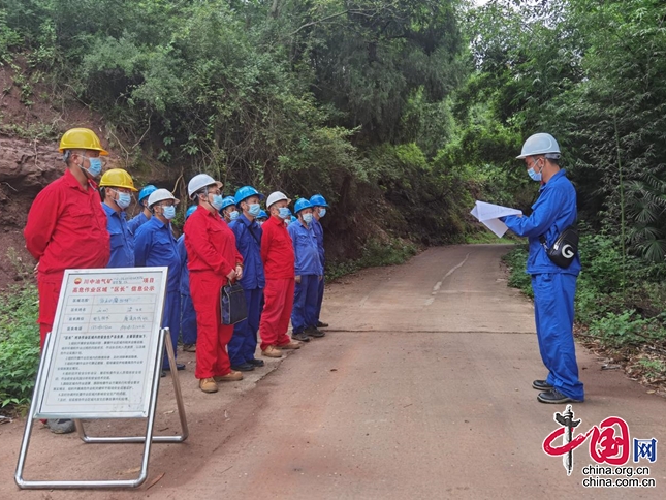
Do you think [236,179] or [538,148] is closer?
[538,148]

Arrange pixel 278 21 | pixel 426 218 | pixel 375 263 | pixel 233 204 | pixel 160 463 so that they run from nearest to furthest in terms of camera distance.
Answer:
1. pixel 160 463
2. pixel 233 204
3. pixel 278 21
4. pixel 375 263
5. pixel 426 218

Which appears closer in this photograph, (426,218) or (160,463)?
(160,463)

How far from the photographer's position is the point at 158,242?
6.23 metres

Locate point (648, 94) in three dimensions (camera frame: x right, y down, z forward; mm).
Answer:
(6272, -3085, 10406)

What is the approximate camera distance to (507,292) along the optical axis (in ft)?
40.4

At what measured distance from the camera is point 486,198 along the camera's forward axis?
40038 mm

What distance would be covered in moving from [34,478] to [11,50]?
35.7 ft

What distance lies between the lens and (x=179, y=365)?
6.17m

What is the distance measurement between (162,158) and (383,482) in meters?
9.91

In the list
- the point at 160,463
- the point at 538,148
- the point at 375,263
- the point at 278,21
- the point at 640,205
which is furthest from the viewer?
the point at 375,263

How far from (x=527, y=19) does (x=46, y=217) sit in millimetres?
16959

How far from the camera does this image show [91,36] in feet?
37.0

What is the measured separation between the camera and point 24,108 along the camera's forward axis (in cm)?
1049

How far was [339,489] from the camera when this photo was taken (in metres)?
3.21

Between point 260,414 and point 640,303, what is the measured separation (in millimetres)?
7408

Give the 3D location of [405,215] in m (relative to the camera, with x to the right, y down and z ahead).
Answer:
(3.93, -1.88, 28.37)

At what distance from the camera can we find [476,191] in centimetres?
4050

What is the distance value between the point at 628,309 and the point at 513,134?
533 inches

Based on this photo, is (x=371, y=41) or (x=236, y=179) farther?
(x=371, y=41)

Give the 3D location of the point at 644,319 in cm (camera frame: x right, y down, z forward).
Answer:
(470, 105, 790)

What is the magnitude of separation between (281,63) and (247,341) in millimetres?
9238

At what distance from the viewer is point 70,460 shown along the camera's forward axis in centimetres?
373
